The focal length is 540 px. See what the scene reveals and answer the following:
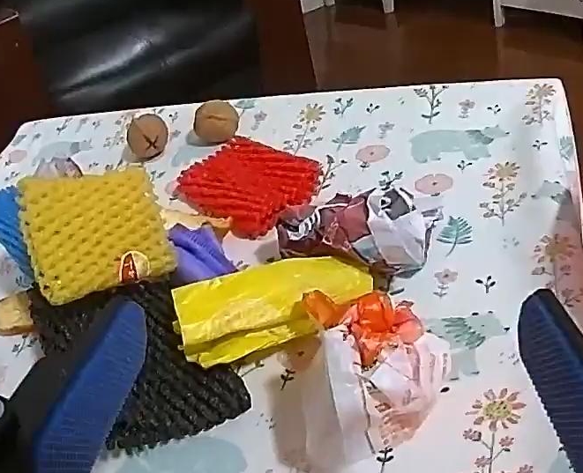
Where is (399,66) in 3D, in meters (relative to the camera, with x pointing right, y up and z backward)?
(0.342, 0.539, -1.651)

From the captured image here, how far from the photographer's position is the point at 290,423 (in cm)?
22.2

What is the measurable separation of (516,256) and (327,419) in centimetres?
13.6

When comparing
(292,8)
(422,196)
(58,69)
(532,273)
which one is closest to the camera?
(532,273)

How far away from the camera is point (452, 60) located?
1601 mm

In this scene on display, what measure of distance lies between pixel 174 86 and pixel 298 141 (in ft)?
2.98

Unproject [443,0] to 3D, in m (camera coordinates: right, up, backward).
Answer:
(0.636, 0.984, -2.067)

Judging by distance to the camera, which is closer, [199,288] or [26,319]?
[199,288]

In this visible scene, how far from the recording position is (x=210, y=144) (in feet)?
1.39

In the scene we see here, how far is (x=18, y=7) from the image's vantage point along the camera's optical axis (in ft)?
4.26

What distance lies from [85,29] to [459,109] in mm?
1314

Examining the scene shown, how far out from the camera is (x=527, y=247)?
0.848ft

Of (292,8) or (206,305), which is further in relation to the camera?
(292,8)

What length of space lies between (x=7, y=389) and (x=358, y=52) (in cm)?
175.3

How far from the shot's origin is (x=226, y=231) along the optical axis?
1.070 feet

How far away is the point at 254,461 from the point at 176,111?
1.102ft

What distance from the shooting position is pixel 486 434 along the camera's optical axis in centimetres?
19.2

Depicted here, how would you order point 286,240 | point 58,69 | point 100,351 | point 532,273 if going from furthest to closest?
point 58,69, point 286,240, point 532,273, point 100,351

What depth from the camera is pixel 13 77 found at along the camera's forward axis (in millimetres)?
1001

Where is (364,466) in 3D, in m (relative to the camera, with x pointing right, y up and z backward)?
(0.027, -0.090, -0.197)

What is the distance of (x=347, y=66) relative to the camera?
1.74m

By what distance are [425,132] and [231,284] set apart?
19.9cm
